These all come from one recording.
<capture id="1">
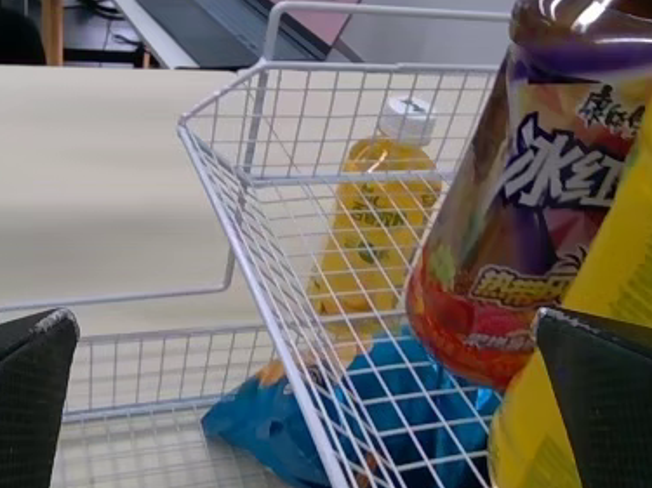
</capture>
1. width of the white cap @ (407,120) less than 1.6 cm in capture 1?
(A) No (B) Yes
A
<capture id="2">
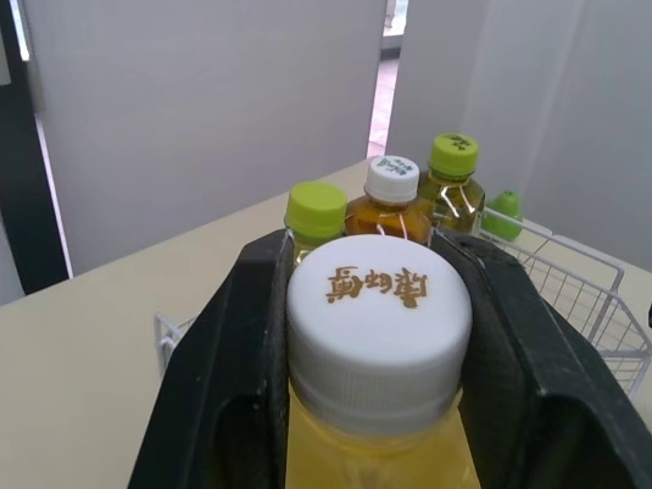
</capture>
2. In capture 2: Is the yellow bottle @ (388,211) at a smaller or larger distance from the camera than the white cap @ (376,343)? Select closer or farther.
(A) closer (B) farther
B
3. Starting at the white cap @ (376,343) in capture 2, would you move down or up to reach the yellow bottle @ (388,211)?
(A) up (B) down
A
